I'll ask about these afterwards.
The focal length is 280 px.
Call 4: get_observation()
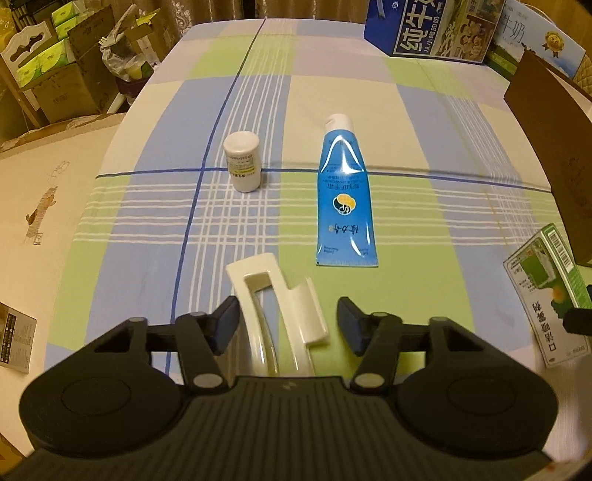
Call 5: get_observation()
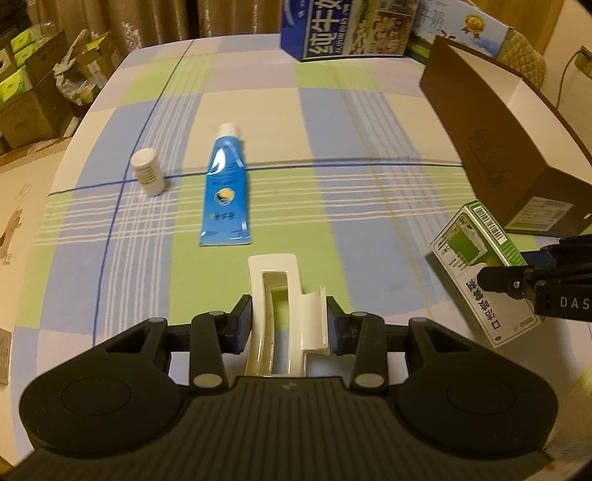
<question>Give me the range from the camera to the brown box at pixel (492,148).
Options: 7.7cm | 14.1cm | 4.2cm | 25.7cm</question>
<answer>25.7cm</answer>
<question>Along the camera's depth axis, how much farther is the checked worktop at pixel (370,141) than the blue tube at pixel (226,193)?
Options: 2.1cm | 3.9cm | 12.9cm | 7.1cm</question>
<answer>7.1cm</answer>
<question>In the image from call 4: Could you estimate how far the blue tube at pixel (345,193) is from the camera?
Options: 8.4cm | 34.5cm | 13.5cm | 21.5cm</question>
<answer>21.5cm</answer>
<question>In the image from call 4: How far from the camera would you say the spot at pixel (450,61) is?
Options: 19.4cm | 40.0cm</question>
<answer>40.0cm</answer>
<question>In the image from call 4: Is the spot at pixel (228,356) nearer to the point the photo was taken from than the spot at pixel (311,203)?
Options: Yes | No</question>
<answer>Yes</answer>
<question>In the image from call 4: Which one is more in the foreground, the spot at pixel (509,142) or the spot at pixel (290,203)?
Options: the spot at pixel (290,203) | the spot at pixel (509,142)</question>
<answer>the spot at pixel (290,203)</answer>
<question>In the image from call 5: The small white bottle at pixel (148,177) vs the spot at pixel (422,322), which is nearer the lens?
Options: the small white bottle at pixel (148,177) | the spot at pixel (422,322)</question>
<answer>the spot at pixel (422,322)</answer>
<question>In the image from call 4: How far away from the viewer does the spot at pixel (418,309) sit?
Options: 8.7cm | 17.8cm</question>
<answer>17.8cm</answer>
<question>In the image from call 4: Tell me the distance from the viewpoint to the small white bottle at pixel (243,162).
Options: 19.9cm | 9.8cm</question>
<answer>19.9cm</answer>
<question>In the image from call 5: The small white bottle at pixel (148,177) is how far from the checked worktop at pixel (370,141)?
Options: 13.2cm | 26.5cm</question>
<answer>26.5cm</answer>
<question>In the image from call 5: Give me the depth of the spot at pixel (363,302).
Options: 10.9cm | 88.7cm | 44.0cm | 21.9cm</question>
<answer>21.9cm</answer>
